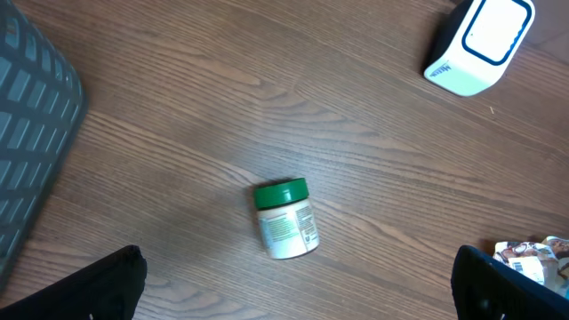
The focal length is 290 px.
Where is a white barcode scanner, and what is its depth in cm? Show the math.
Position in the image: (483, 34)
Edge pixels: (447, 22), (511, 58)
Apparent size = sqrt((511 - 447)**2 + (58 - 22)**2) = 73 px
True size ~ 10.1 cm
Distance from the camera = focal length * true size / apparent size = 290 * 10.1 / 73 = 40.1 cm
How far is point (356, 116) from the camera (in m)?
0.419
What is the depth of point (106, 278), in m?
0.076
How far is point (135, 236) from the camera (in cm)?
35.2
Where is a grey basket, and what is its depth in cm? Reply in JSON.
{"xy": [42, 94], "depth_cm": 25.0}
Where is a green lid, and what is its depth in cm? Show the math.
Position in the image: (283, 194)
Edge pixels: (254, 200), (307, 188)
Apparent size = sqrt((307 - 254)**2 + (200 - 188)**2) = 54 px
True size ~ 6.3 cm
Distance from the camera = focal length * true size / apparent size = 290 * 6.3 / 54 = 33.8 cm
